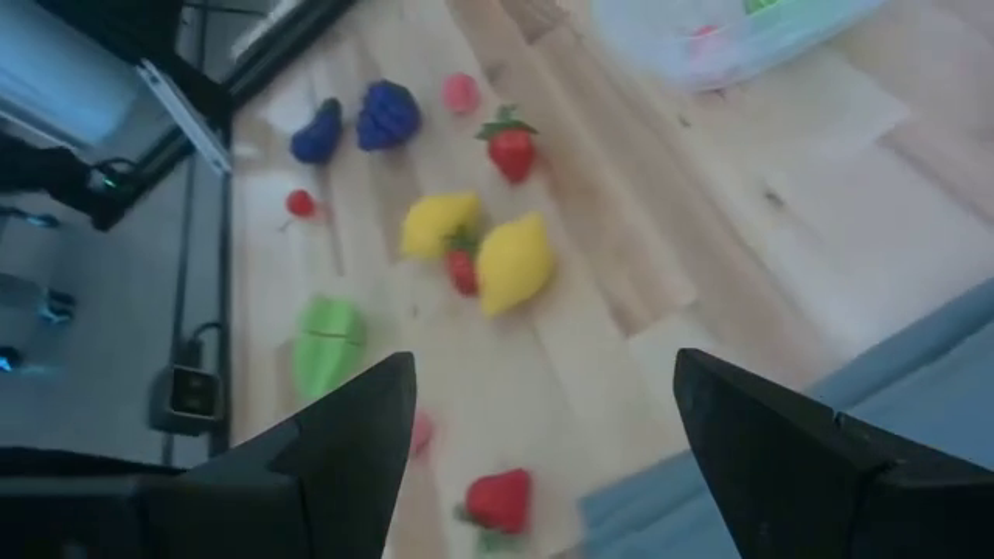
### Which way, right or left, should the view swing so the shot moves off the green toy vegetable at 330,343 and onto the yellow lemon at 516,261?
Right

### From the camera's view, does the green toy vegetable at 330,343 add to the count of things on the gripper's right side?
No

